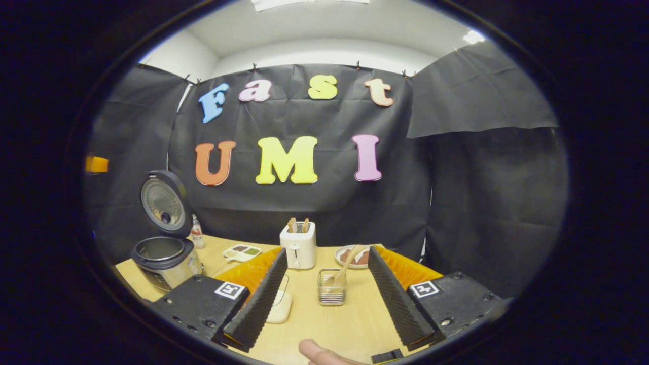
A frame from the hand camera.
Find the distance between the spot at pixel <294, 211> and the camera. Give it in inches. about 33.9 inches
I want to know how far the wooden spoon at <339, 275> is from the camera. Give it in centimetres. about 35.5 centimetres
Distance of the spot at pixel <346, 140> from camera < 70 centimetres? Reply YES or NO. NO
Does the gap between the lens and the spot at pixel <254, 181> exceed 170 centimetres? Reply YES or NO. NO
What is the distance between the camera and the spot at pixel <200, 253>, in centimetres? about 51.8 centimetres
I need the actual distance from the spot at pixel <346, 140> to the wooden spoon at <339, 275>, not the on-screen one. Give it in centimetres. about 76.5 centimetres
